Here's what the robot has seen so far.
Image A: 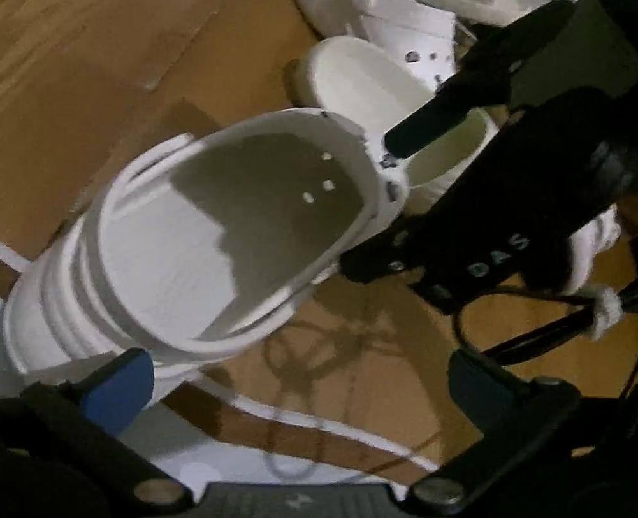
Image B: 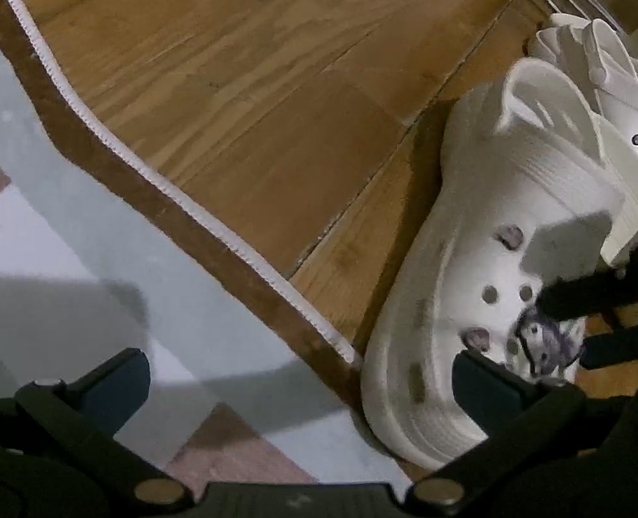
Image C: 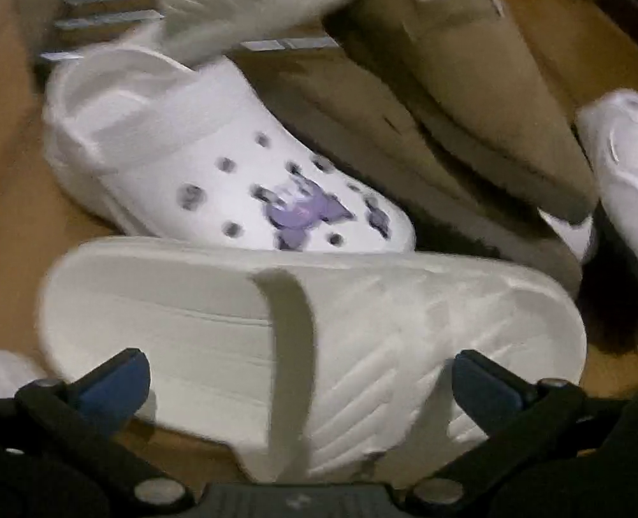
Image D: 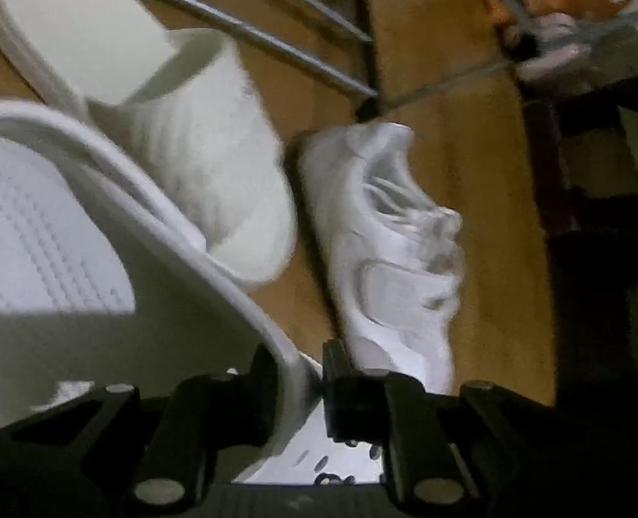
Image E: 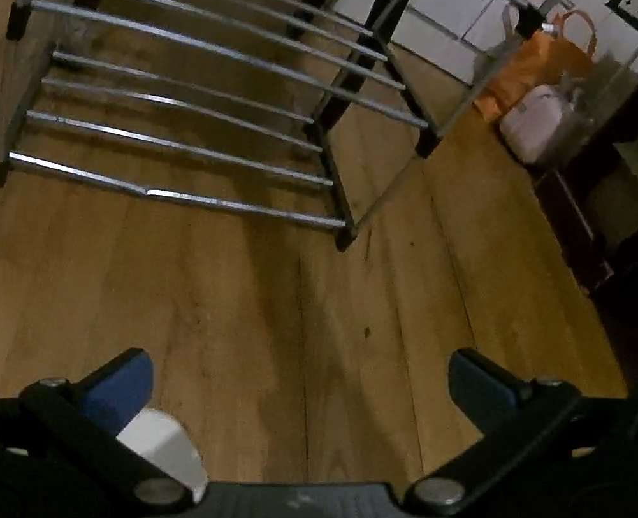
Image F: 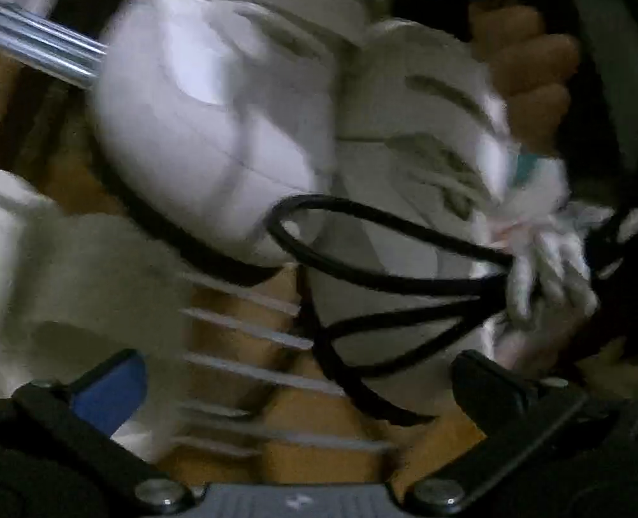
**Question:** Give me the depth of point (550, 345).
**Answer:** The depth is 103.4 cm.

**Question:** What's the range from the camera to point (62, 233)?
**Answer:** That's 23.8 cm.

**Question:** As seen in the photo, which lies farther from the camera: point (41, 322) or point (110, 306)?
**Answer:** Point (110, 306) is farther.

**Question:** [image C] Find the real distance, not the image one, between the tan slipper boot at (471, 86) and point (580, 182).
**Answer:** Close to 7.5 cm.

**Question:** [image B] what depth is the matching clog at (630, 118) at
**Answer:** I'd say 35.6 cm.

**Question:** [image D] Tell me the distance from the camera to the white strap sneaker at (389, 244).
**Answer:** Around 32.7 cm.

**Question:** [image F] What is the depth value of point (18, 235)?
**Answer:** The depth is 21.7 cm.

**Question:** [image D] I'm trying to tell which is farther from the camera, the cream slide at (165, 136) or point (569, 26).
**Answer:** Point (569, 26) is the farther one.

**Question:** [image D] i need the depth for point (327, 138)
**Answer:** Estimated at 34.7 cm.

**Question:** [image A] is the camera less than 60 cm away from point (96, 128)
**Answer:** yes

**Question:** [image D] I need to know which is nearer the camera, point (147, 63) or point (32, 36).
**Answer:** Point (32, 36) is nearer the lens.

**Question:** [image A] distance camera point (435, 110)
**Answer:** Looks like 23.3 cm.

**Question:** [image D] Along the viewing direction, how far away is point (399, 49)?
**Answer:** Roughly 59.1 cm.

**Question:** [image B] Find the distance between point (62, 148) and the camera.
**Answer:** Looks like 20.3 cm.

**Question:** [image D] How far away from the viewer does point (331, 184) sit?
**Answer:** I'd say 33.4 cm.

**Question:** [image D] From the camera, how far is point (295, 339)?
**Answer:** That's 34.1 cm.

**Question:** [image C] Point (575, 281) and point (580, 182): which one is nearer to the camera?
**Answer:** Point (580, 182).

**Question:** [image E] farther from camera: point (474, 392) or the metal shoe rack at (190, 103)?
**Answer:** It's the metal shoe rack at (190, 103).

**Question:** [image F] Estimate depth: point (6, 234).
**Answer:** About 21.0 cm.

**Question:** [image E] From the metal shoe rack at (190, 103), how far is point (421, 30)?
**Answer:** About 95.4 cm, straight-line.

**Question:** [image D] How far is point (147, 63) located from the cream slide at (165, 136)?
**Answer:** Around 8.3 cm, point to point.

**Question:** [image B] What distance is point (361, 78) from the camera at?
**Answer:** Somewhere near 31.4 cm.

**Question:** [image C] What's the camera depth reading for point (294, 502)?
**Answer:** Depth: 6.1 cm.

